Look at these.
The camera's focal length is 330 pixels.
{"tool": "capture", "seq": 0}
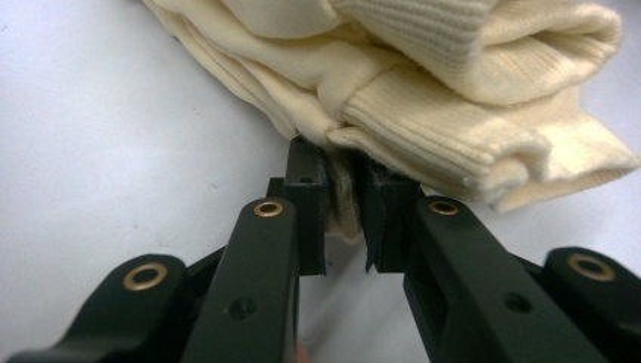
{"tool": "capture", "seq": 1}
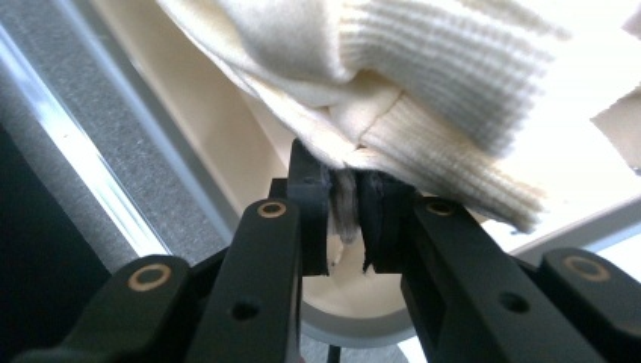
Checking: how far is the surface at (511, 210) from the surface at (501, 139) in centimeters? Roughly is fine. 2
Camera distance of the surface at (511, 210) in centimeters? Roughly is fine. 7
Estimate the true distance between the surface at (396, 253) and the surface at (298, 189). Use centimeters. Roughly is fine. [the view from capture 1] 3
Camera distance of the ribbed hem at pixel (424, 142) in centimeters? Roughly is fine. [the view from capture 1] 8
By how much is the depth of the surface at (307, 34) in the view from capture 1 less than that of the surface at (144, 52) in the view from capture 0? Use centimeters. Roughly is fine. 6
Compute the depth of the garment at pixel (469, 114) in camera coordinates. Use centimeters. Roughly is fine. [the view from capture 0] 7
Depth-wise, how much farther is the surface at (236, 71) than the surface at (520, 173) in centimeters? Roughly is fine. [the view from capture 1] 2
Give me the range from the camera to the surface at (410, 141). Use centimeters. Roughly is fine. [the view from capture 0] 7
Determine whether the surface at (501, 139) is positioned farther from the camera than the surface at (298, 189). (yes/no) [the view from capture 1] no
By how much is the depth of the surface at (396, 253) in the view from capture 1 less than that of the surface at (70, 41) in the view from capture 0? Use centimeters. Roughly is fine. 4
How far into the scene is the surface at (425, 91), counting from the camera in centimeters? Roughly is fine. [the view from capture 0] 7
